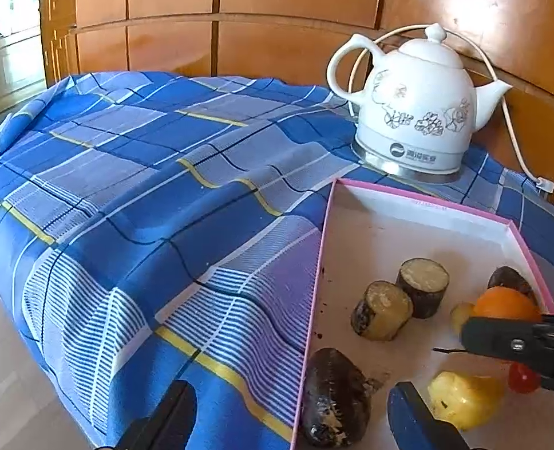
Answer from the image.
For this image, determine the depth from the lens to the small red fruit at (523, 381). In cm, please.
16.5 cm
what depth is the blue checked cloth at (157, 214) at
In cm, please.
30.6 cm
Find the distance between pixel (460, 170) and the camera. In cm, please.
46.0 cm
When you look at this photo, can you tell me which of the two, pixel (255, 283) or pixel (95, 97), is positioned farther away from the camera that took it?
Pixel (95, 97)
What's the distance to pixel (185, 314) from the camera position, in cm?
22.0 cm
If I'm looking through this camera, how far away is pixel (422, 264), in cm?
23.3 cm
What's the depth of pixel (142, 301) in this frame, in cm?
20.8 cm
